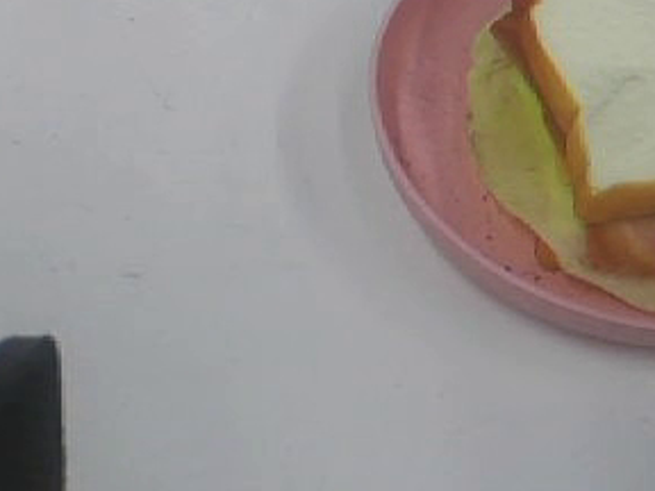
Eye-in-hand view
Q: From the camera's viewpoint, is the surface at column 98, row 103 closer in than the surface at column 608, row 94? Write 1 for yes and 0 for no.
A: 0
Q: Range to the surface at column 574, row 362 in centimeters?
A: 39.7 centimetres
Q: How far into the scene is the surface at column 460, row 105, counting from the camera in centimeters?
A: 44.9 centimetres
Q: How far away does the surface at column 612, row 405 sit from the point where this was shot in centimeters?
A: 38.8 centimetres
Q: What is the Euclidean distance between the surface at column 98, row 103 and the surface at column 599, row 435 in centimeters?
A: 23.5 centimetres
